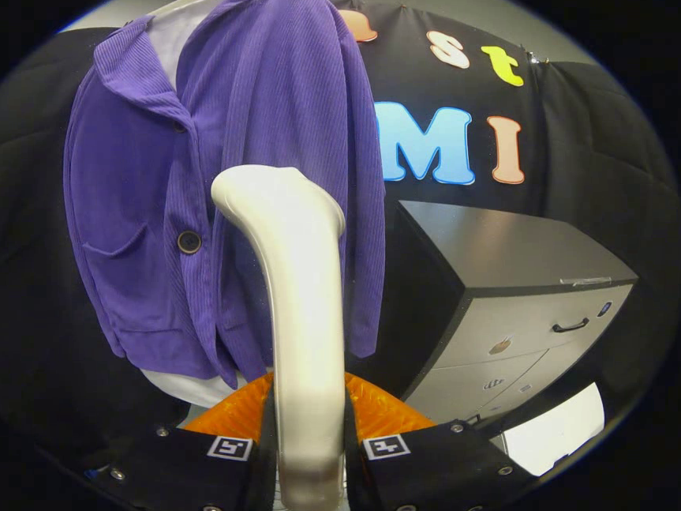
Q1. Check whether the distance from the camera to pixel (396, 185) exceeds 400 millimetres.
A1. Yep

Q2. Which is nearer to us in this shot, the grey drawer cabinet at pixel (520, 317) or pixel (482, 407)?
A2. The grey drawer cabinet at pixel (520, 317)

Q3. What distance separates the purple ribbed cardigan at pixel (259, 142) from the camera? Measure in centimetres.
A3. 19.0 centimetres

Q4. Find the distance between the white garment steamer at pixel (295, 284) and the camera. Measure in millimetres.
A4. 110 millimetres

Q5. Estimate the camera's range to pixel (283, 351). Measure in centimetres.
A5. 10.4 centimetres

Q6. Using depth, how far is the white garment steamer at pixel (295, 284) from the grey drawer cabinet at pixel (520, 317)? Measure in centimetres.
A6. 31.4 centimetres

